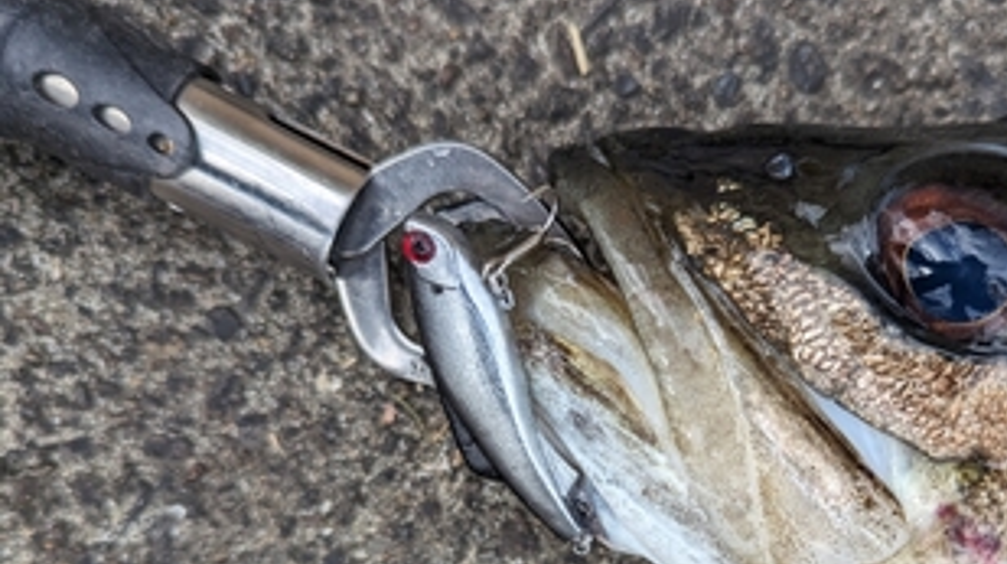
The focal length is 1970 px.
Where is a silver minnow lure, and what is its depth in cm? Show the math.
Pixel: (480, 366)
Edge pixels: (415, 216), (568, 539)
Size in the image = sqrt((568 - 415)^2 + (539 - 216)^2) = 357 px
Actual size ≈ 5.3 cm
Distance from the camera = focal length * actual size / size in the image = 1970 * 5.3 / 357 = 29.2 cm
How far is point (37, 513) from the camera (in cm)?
33.6
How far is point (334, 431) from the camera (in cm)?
35.2
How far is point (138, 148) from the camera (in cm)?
29.1
